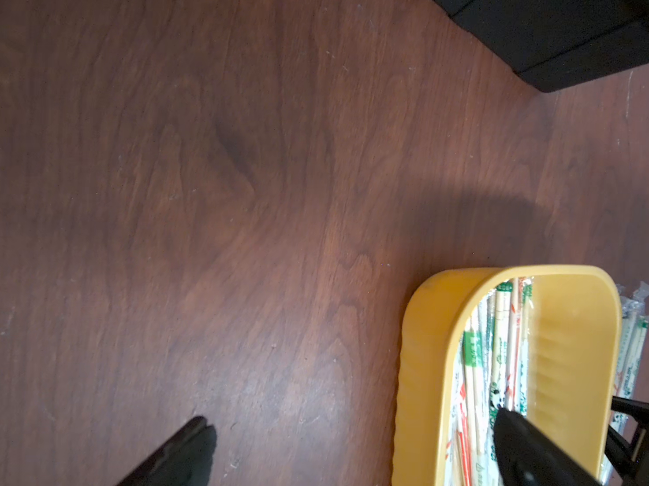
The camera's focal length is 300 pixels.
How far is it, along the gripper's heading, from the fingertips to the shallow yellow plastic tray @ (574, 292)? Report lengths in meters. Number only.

0.13

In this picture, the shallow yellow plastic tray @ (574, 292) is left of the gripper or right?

right

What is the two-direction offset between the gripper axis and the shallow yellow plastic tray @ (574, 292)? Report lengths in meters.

0.17 to the right, 0.04 down

